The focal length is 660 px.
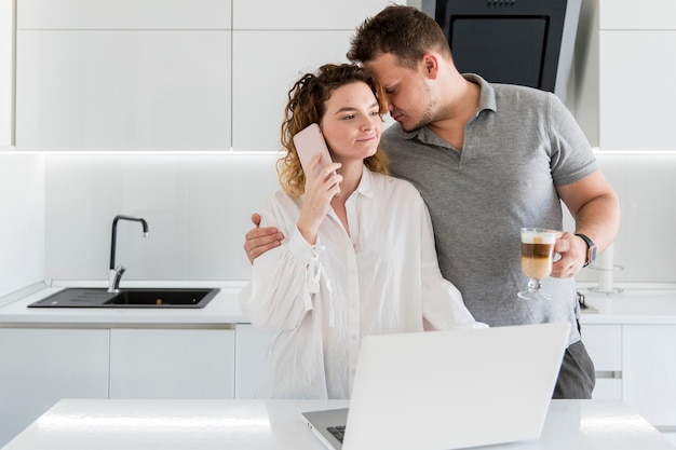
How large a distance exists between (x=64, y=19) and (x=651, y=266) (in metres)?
2.84

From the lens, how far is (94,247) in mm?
3133

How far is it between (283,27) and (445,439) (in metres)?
2.03

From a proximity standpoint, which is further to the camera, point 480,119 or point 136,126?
point 136,126

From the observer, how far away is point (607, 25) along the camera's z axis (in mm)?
2688

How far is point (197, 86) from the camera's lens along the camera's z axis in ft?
8.94

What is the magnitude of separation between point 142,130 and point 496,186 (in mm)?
1591

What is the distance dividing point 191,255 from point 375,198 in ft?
5.46

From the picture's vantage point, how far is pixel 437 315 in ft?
5.32

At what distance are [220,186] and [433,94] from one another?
1567 millimetres

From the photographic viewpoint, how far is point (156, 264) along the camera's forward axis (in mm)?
3139

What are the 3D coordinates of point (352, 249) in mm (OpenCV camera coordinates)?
(36, 61, 1616)

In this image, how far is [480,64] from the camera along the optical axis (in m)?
2.67

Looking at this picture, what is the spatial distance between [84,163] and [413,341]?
252 cm

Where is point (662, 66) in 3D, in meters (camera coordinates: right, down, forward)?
(1.32, -0.65, 2.68)

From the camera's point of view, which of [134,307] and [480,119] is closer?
[480,119]

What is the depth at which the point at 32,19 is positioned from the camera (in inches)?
106

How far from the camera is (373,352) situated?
1.01 metres

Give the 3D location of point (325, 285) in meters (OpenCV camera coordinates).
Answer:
(-0.03, 0.15, 1.58)

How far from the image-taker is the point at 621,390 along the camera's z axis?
8.15 ft

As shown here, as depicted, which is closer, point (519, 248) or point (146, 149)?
point (519, 248)
